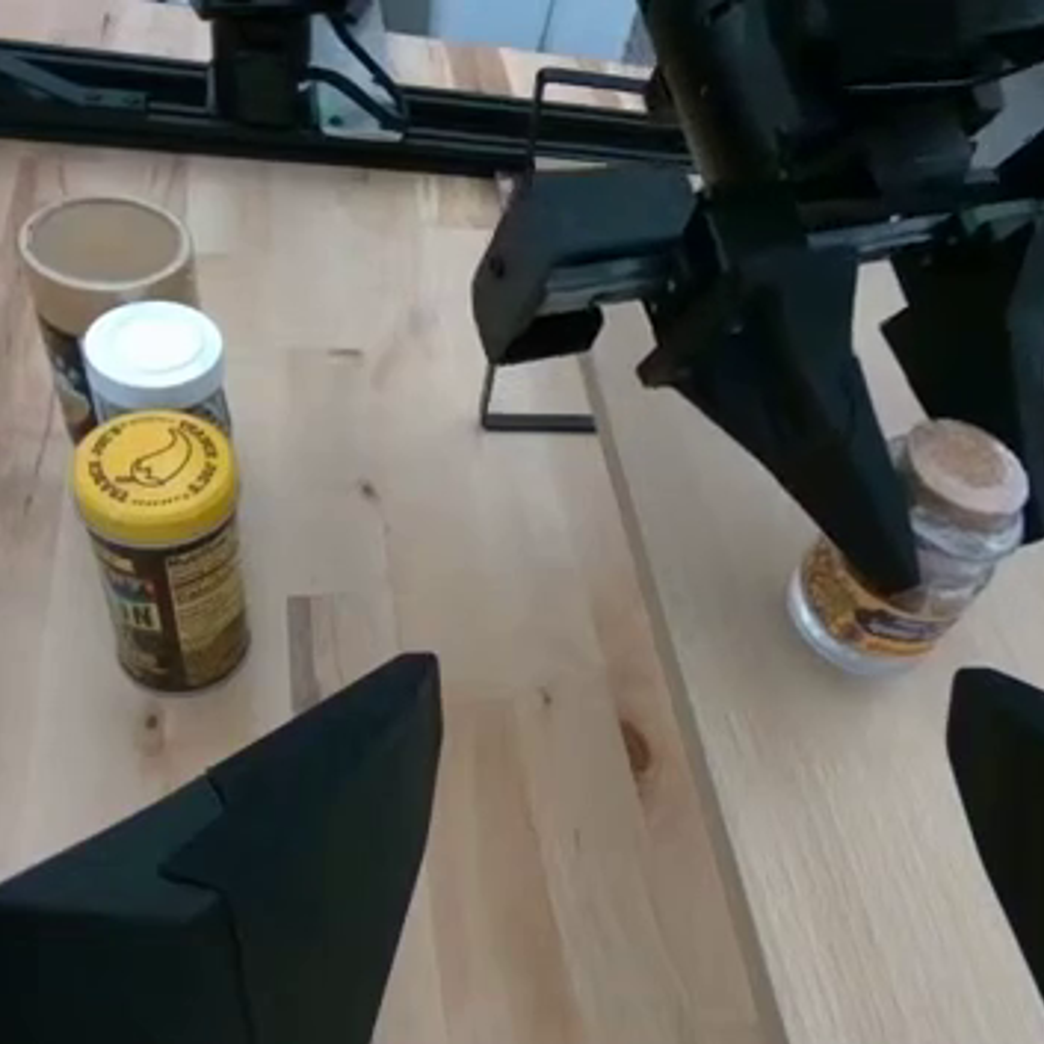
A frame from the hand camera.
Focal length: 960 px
- If the column index for the cork stopper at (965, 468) were accidentally copied from the yellow-lidded jar at (155, 468), would it be too large or too small, with columns numbered left to right?
[1] too large
[2] too small
- [2]
- Putting the cork stopper into the spot the yellow-lidded jar at (155, 468) currently occupies means moving it which way in the image, left or right?
[1] right
[2] left
- [2]
- If someone viewed this photo upside down, would the cork stopper look lower than the small jar at (873, 634) to them?
[1] yes
[2] no
- [1]
